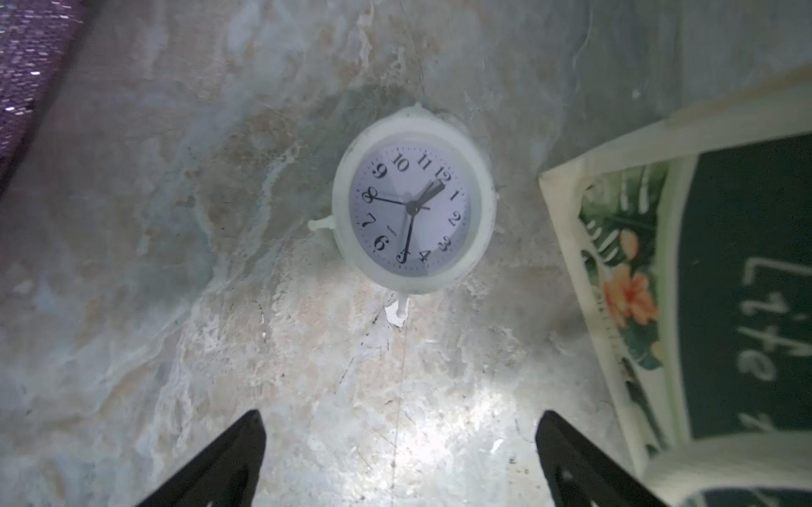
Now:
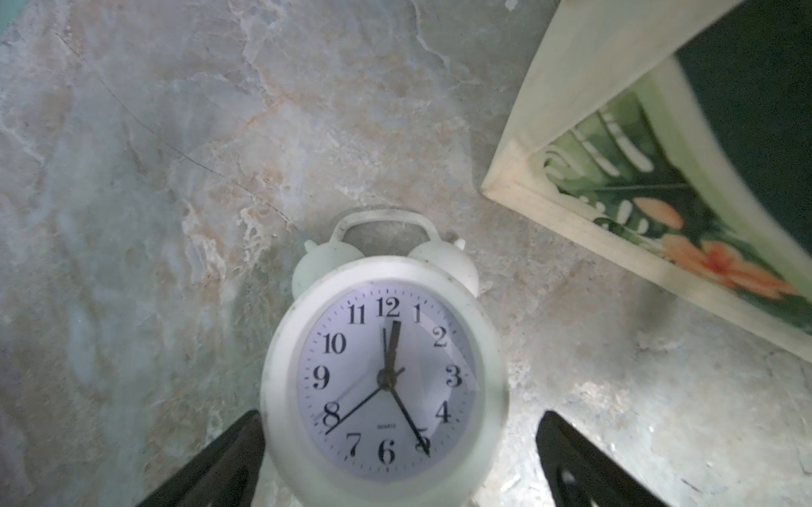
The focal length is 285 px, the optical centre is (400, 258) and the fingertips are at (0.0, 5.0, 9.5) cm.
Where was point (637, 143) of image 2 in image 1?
[650, 193]
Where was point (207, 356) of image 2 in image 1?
[317, 110]
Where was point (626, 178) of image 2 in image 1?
[628, 213]
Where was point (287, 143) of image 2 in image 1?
[456, 36]
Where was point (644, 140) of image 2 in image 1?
[654, 193]
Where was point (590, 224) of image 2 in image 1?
[577, 251]
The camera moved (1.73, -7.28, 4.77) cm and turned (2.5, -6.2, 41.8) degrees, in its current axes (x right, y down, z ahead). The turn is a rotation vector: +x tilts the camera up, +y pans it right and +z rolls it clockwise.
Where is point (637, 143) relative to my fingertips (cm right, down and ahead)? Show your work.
Same point in image 1: (650, 193)
Lens distortion: small
Corrected for the turn = (650, 193) rotated by (-2.5, 6.2, -41.8) degrees = (586, 29)
Parallax in y = 29 - 143 = -114 px
Pixels from centre = 29 - 258 = -229 px
Depth = (focal length * move down - pixels from centre * move ahead) / parallax = (285 * (-7.28) - (-229) * 4.77) / (-114) = (-2074.8 - (-1092.33)) / (-114) = -982.47 / (-114) = 8.6 cm
Right of the camera: about 7.2 cm
Down from the camera: about -3.3 cm
From the fingertips = (right, down, depth) - fingertips = (7.2, -3.3, 8.6) - (0.0, 5.0, 9.5) = (7.2, -8.3, -0.9) cm
If I closed now, would that point be between the fingertips? no
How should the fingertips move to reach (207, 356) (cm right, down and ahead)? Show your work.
Same point in image 1: (317, 110)
Lens distortion: small, but non-square pixels can throw off triangulation
Depth by eye: about 13.6 cm
Right of the camera: about -9.2 cm
Down from the camera: about 4.4 cm
From the fingertips = (right, down, depth) - fingertips = (-9.2, 4.4, 13.6) - (0.0, 5.0, 9.5) = (-9.2, -0.6, 4.1) cm
If I closed now, would that point be between the fingertips? no
